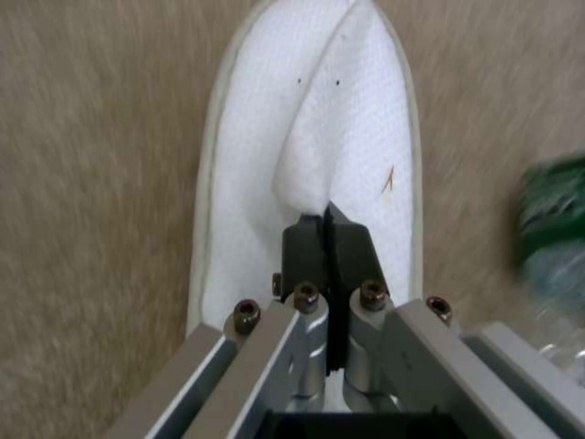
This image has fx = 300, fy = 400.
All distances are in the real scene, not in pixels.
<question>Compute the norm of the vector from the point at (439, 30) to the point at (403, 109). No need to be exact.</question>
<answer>It comes to 9 centimetres.</answer>
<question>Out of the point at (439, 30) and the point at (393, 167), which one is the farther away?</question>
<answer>The farther one is the point at (439, 30).</answer>
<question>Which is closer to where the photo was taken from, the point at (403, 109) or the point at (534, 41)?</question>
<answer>It's the point at (403, 109).</answer>
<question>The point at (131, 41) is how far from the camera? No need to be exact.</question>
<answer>Approximately 20 centimetres.</answer>
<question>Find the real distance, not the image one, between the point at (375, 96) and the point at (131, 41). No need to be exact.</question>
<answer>I get 17 centimetres.</answer>
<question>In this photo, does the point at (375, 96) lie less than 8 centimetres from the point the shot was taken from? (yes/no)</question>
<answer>no</answer>
